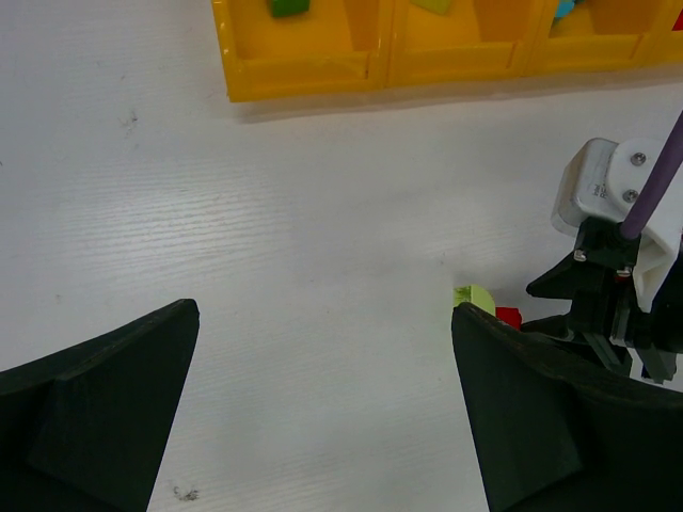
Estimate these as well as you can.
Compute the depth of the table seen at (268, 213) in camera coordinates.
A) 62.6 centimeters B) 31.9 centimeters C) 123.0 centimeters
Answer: B
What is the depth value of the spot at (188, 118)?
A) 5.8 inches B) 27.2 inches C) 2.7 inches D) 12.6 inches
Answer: D
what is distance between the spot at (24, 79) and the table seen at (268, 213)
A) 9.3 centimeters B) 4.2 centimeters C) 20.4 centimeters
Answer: C
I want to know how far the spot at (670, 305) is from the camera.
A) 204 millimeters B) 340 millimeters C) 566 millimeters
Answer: A
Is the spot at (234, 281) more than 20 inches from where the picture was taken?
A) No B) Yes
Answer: A
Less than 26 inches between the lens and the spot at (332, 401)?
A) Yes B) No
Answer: A
